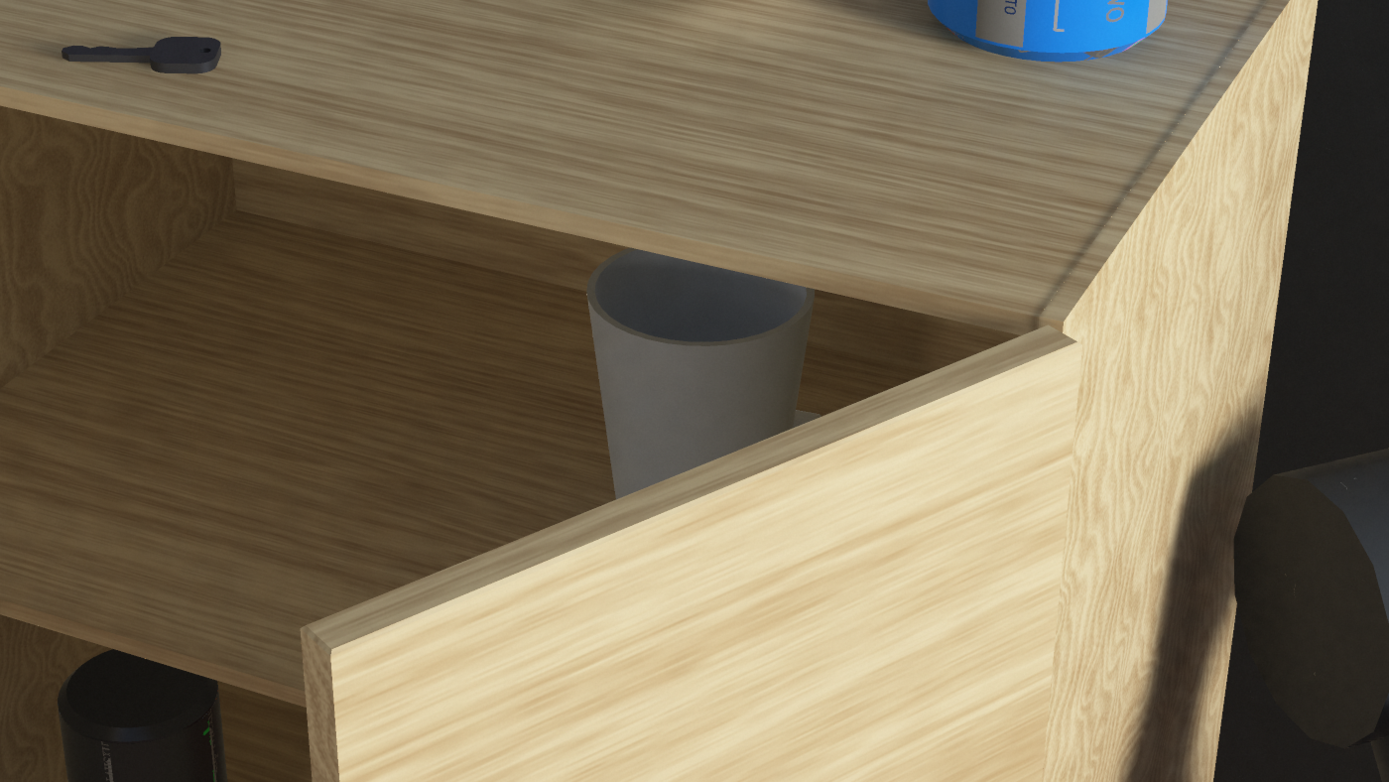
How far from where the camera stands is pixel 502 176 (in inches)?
34.08

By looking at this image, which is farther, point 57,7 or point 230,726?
point 230,726

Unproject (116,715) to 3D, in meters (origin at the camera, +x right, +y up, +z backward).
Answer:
(-0.237, -0.133, -1.137)

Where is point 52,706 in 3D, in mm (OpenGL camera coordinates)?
(-294, -144, -1266)

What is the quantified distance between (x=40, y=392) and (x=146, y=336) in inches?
2.38

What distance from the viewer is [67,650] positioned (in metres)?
1.268

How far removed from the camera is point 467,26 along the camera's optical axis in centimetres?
96.6

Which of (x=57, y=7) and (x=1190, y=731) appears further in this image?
(x=1190, y=731)

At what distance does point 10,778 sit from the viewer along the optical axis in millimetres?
1248

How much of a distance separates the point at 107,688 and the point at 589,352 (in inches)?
9.79

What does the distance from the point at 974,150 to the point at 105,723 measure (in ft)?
1.522

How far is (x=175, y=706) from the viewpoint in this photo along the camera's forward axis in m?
1.142

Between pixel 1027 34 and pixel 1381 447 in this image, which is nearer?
pixel 1027 34

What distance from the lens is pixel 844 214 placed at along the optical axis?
845 mm

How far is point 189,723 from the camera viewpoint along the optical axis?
1.138 metres

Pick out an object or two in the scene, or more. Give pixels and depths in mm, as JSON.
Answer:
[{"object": "cup", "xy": [692, 382], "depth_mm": 997}]

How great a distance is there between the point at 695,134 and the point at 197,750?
40.1 centimetres

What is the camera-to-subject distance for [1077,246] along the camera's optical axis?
82.9 centimetres
